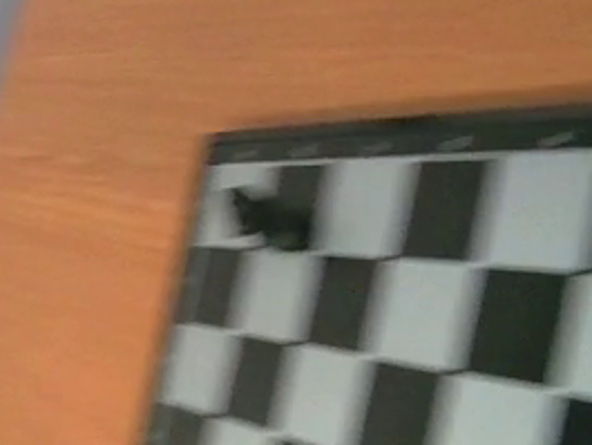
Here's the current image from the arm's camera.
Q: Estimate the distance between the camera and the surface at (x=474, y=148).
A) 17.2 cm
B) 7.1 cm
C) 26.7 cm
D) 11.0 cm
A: C
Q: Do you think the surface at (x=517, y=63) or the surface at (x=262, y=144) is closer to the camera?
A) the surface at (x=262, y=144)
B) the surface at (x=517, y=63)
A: B
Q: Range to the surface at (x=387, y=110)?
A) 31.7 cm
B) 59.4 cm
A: A
